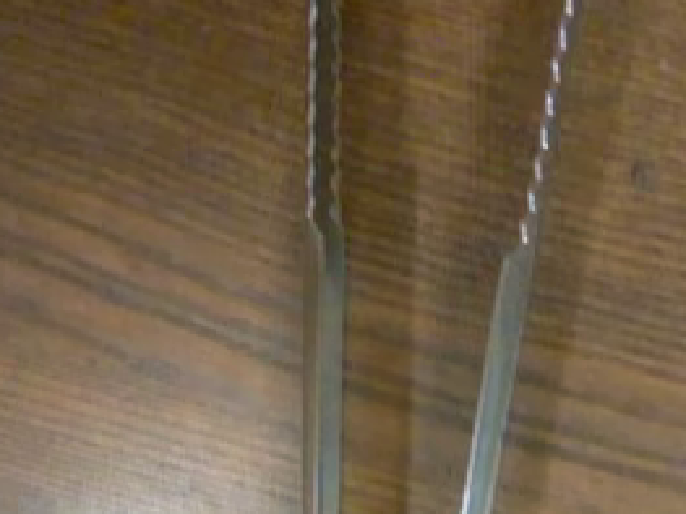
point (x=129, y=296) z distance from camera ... 6.9 in
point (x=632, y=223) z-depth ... 5.5 in
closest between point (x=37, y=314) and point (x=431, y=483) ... Point (x=431, y=483)
